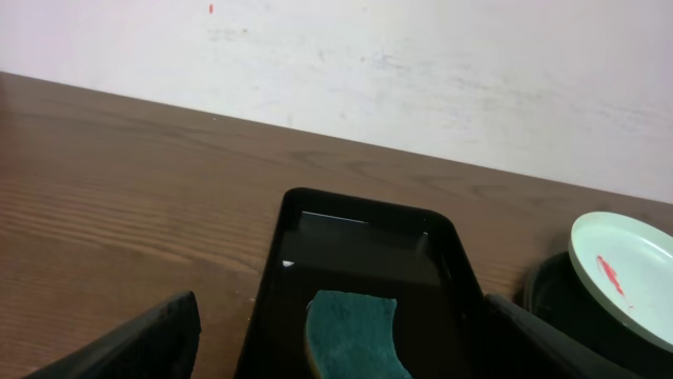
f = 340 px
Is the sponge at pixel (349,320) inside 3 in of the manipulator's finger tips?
No.
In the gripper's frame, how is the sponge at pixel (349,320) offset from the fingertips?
0.3 in right; 5.1 in down; 4.6 in forward.
